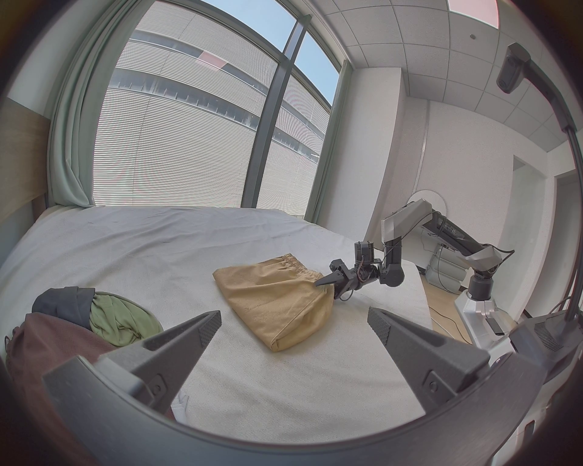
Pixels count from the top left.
Pick the nearer of the spot at (235, 199) and the spot at (313, 319).
Answer:
The spot at (313, 319)
Pick the nearer of the spot at (156, 197) and the spot at (350, 215).
Answer:
The spot at (156, 197)
Pick the nearer of the spot at (233, 201) and the spot at (374, 225).
Answer:
The spot at (233, 201)
How far does the spot at (409, 148) lie from the point of view of this shot? In feet, please.
Answer:
Roughly 6.8ft
Any idea how far the spot at (233, 201) is from the spot at (374, 225)? In feet, please.
Answer:
Roughly 6.6ft
